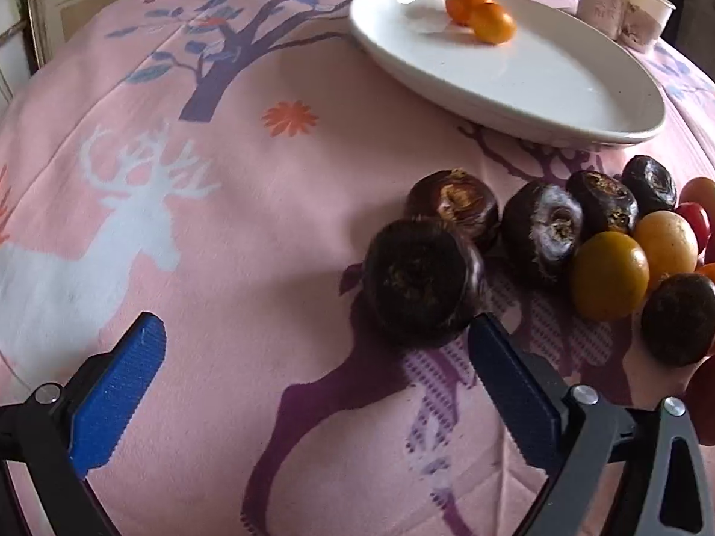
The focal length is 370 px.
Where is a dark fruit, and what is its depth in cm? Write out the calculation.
Position in the image: (421, 268)
Endpoints: (423, 218), (423, 346)
Size in pixels = 346 - 218 = 128 px
True size ≈ 4.2 cm
Distance = focal length · true size / size in pixels = 370 · 4.2 / 128 = 12.1 cm
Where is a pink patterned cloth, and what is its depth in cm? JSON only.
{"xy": [207, 162], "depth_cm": 19.1}
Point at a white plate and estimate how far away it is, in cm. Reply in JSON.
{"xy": [561, 85], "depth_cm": 22.6}
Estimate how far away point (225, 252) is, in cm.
15.5
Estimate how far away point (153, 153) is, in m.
0.20
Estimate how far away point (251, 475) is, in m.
0.10
